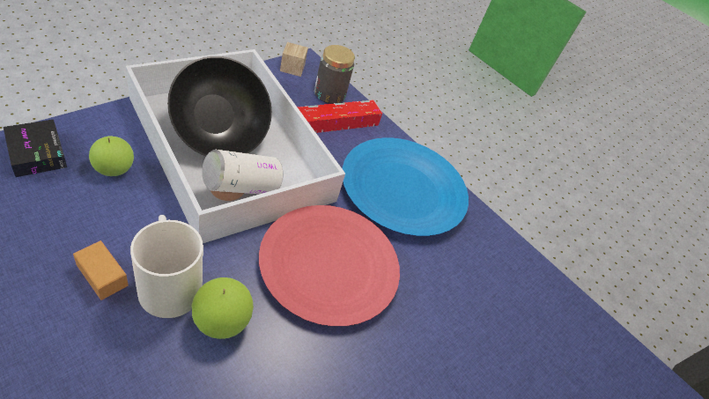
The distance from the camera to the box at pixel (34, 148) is 805 millimetres.
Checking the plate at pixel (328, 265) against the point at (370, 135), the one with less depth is the plate at pixel (328, 265).
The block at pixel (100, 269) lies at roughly 692 millimetres from the camera.
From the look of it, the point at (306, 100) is 1096 millimetres from the camera.
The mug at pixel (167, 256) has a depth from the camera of 736 millimetres.
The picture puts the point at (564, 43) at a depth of 2536 millimetres.
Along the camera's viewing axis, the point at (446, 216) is 945 millimetres out.
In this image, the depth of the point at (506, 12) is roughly 2697 millimetres.
